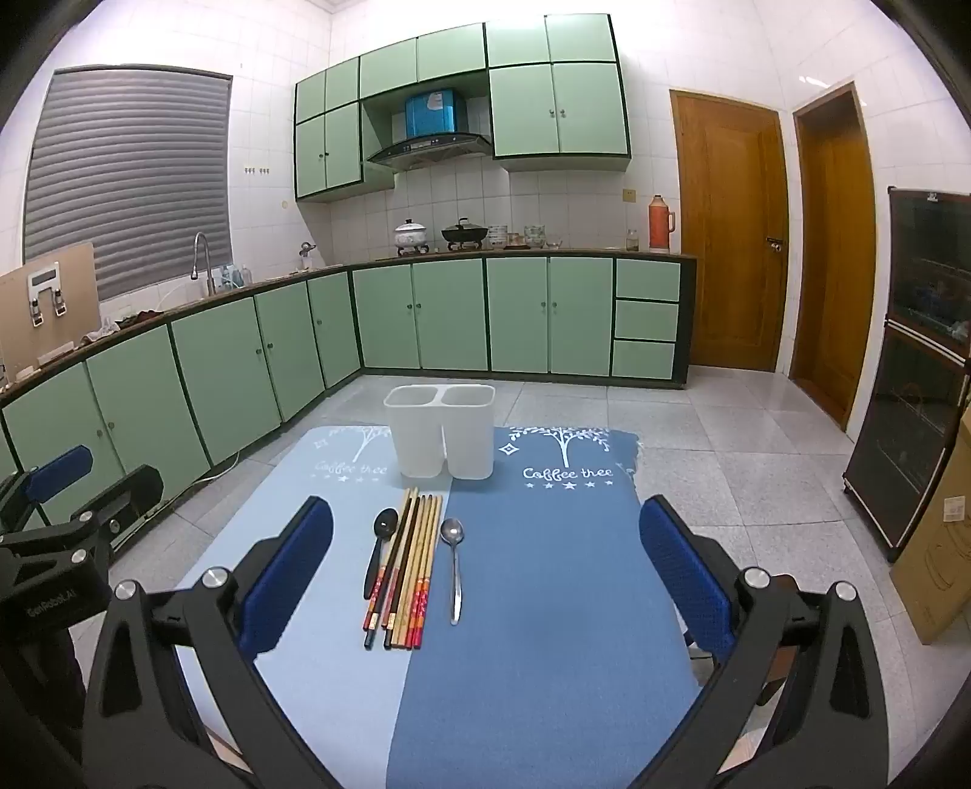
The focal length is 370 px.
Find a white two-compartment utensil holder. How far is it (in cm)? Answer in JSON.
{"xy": [423, 412], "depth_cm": 49.1}
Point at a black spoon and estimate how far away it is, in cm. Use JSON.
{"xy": [386, 521], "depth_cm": 43.6}
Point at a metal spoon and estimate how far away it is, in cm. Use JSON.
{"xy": [453, 532], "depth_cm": 42.4}
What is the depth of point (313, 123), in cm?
195.7
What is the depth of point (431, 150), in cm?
196.8
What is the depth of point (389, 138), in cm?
225.8
